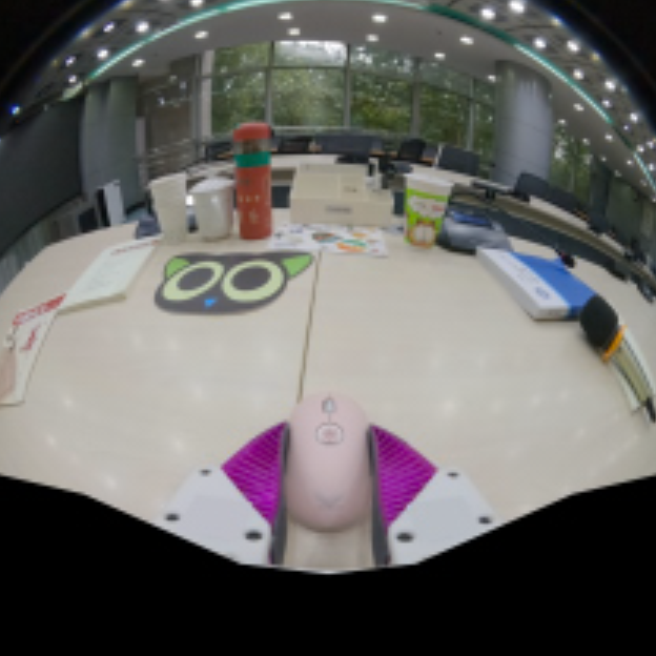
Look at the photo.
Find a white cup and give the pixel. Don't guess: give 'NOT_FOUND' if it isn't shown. <209, 203>
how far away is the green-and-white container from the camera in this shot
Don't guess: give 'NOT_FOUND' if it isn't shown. Roughly 16.0 inches
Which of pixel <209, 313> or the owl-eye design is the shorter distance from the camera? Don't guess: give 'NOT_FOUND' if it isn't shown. Pixel <209, 313>
